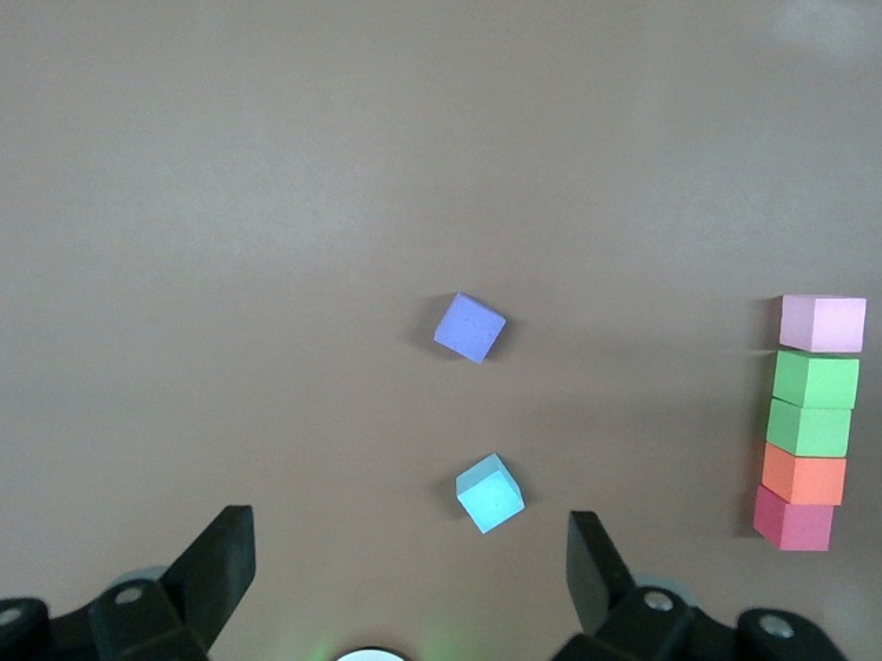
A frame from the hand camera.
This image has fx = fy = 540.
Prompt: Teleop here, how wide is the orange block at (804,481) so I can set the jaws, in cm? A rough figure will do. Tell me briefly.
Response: Width-wise, the orange block at (804,481) comes in at 6 centimetres.

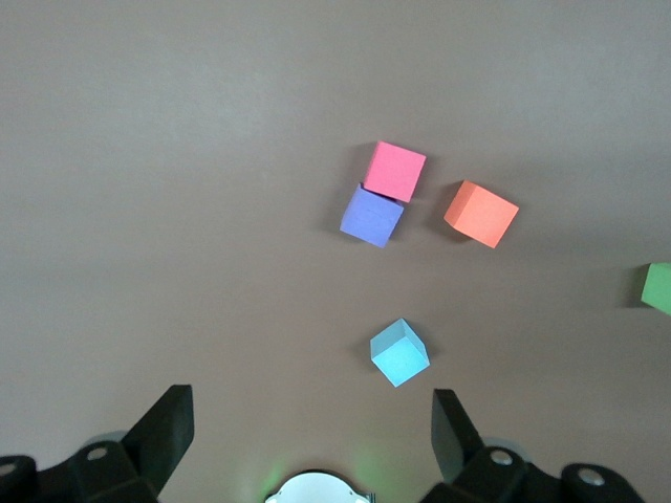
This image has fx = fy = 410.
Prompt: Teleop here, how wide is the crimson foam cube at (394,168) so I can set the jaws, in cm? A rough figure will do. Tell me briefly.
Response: Width-wise, the crimson foam cube at (394,168) comes in at 6 centimetres.

